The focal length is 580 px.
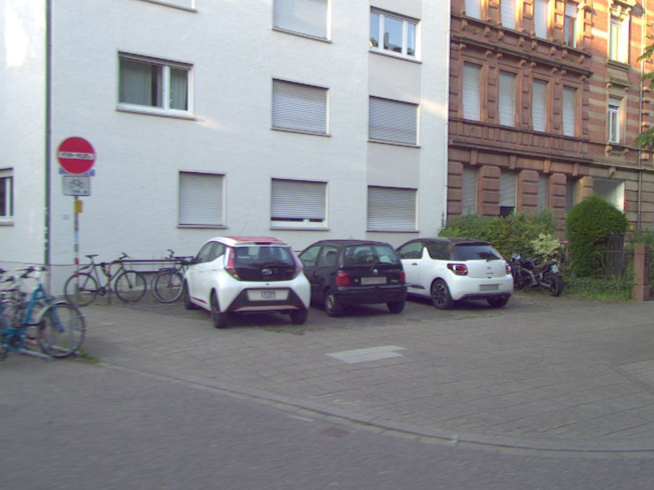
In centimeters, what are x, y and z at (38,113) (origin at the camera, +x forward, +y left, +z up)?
(1339, 684, 300)

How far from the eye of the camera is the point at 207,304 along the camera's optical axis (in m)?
9.81

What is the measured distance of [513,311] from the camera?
11.7 meters

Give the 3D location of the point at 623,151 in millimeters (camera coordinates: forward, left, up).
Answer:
(26850, -13471, 4067)

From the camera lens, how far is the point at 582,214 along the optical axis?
15.7m

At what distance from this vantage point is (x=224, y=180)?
51.6 ft

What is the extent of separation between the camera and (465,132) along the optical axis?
68.9 ft

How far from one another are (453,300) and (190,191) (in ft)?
23.9

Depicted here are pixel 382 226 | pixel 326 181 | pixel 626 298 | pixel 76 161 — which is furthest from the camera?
pixel 382 226

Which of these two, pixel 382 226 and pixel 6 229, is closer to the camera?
pixel 6 229

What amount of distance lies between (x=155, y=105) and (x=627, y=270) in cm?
1283

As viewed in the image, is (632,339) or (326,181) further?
(326,181)

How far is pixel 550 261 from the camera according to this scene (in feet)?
49.5

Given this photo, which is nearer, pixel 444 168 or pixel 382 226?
pixel 382 226

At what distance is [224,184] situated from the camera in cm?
1573

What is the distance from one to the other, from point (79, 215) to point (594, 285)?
517 inches

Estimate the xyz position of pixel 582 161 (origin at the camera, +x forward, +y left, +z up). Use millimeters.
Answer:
(25044, -10867, 3440)

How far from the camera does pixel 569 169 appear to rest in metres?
24.5

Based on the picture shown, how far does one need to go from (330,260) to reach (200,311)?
8.63 feet

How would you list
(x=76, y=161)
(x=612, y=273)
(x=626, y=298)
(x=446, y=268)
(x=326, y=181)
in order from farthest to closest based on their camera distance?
1. (x=326, y=181)
2. (x=612, y=273)
3. (x=626, y=298)
4. (x=446, y=268)
5. (x=76, y=161)

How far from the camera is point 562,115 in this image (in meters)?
24.5

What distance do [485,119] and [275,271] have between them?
47.9 feet

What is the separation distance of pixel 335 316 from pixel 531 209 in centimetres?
1235
